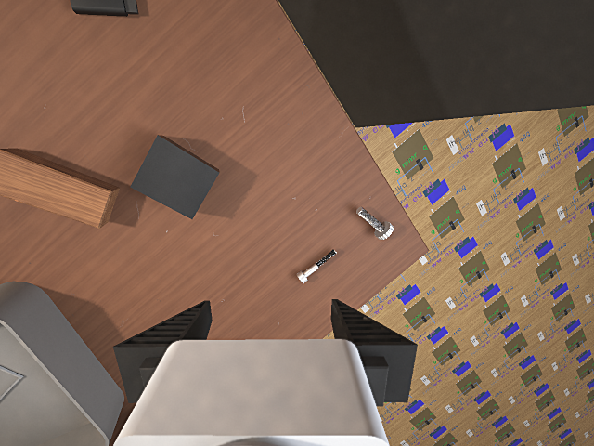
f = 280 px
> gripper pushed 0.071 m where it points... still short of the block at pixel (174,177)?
yes
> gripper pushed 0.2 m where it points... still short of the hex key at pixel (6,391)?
no
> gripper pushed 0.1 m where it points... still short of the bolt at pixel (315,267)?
yes
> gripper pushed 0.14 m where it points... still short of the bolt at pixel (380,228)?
yes
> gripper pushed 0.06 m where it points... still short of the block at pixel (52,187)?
yes
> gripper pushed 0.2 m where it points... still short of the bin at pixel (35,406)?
no
